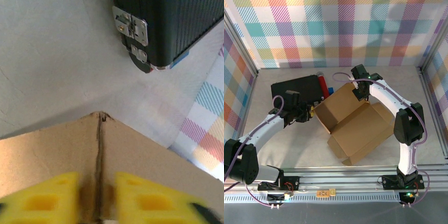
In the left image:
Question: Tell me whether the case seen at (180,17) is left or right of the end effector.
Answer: right

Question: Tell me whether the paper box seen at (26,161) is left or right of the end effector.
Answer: left

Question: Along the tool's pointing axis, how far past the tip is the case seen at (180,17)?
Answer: approx. 0.101 m

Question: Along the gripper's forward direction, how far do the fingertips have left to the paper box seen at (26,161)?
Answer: approx. 0.041 m

